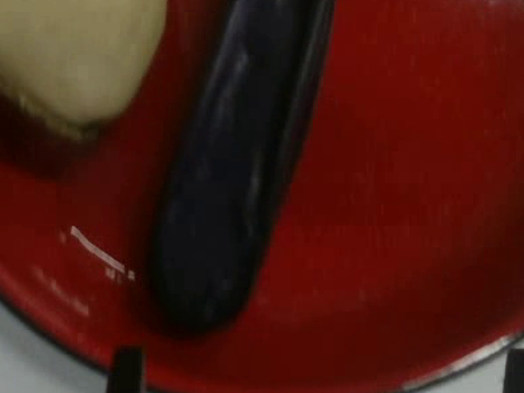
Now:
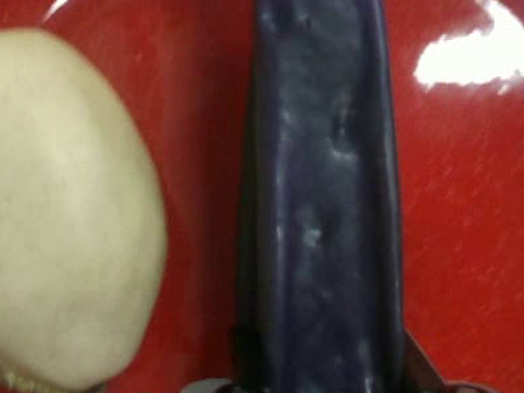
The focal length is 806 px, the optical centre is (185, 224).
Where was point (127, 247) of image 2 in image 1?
[131, 1]
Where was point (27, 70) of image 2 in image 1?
out of view
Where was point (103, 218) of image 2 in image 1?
out of view
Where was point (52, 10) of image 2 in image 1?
out of view
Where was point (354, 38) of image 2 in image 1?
out of view
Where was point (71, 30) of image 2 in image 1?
out of view
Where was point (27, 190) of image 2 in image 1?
out of view
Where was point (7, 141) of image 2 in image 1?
out of view
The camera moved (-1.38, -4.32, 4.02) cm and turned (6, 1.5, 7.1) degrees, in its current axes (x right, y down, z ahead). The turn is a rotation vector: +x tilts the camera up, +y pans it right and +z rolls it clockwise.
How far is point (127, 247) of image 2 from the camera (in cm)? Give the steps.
Match in image 1: (131, 1)
Lens distortion: small
With the camera's turn undone = (131, 1) rotated by (-6, -1.5, -7.1) degrees = (90, 98)
Parallax in y = 98 - 247 = -149 px
Pixels from centre = 98 - 224 = -126 px
Depth = (focal length · move down - pixels from centre · move ahead) / parallax = (806 · (-4.32) - (-126) · 4.02) / (-149) = (-3481.92 - (-506.52)) / (-149) = -2975.4 / (-149) = 20.0 cm
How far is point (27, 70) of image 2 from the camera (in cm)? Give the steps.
Match in image 1: out of view, so can't triangulate
Estimated depth ≈ 19.8 cm
